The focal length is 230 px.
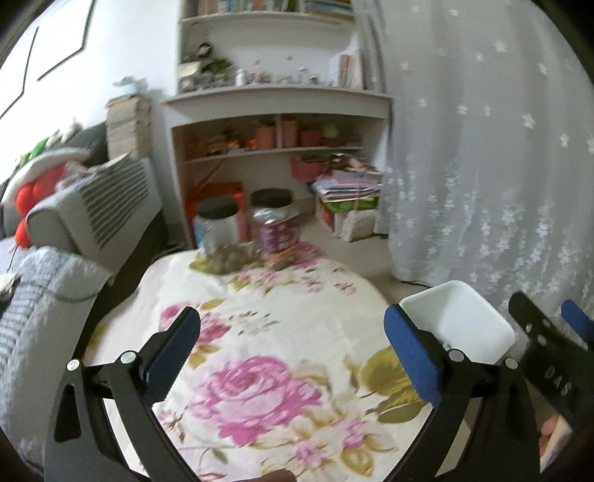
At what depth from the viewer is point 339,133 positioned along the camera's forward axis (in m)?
1.180

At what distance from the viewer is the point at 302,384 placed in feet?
0.906

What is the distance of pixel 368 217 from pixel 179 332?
110.2 centimetres

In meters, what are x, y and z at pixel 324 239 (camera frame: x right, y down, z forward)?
(0.162, -0.028, 1.176)

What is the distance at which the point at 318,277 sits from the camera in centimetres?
48.7

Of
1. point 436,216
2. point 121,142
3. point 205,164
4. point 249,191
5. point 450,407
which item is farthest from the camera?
point 249,191

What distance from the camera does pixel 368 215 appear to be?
3.542ft

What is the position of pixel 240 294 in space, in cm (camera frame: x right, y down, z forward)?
(-10.5, 9.8, 44.1)

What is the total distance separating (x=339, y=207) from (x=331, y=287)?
695 millimetres

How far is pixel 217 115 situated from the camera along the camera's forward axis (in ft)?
2.440

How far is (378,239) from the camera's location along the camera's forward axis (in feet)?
3.753

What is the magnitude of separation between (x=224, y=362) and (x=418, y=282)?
2.523 feet

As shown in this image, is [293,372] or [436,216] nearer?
[293,372]

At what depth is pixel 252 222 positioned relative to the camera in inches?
19.34

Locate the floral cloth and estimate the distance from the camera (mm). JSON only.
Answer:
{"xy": [259, 333], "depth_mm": 362}

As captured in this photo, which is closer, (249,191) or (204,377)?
(204,377)

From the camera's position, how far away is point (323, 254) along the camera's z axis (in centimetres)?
57.4

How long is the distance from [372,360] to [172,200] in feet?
4.118
